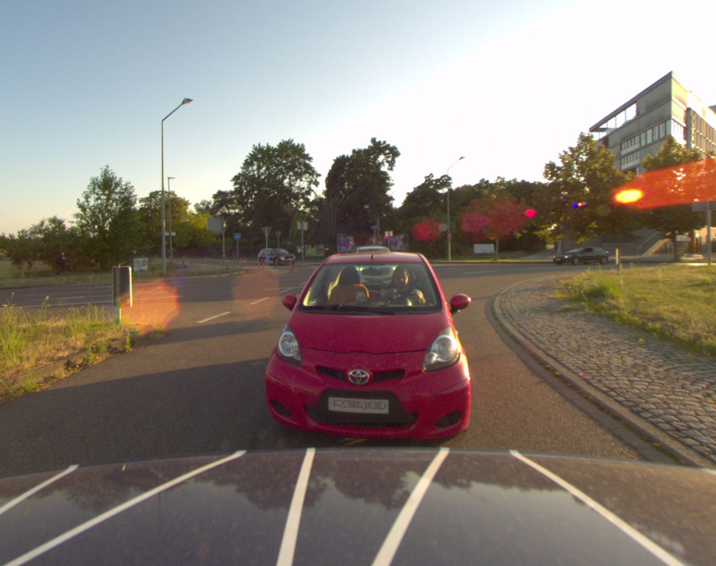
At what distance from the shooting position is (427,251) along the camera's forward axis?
56.4m

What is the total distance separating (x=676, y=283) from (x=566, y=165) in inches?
1431

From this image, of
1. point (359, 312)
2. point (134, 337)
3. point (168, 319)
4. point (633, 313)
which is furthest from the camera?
point (168, 319)

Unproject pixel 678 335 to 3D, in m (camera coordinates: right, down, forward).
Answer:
(4.69, 0.75, 6.61)

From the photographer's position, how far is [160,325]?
8.45 metres

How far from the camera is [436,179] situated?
3068 inches

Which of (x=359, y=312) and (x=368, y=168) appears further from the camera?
(x=368, y=168)

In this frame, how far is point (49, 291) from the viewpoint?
634 inches

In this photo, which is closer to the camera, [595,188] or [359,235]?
[595,188]

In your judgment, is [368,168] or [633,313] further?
[368,168]

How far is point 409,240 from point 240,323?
168ft

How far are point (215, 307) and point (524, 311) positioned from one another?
26.4ft

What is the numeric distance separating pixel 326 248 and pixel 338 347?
4849 centimetres

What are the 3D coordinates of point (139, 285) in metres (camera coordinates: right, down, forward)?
(-11.03, 0.14, 18.70)

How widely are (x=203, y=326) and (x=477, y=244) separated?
208 feet

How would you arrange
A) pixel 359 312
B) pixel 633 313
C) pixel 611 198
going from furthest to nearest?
pixel 611 198
pixel 633 313
pixel 359 312

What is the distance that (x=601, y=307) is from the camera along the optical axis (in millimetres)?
9255

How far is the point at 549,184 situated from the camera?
4561cm

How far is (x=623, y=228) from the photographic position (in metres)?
41.0

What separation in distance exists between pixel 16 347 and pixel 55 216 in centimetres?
2572

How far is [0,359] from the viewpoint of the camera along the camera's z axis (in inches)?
191

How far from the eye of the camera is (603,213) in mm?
41464

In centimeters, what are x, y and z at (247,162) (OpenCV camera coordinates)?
(-1939, -2084, 6521)
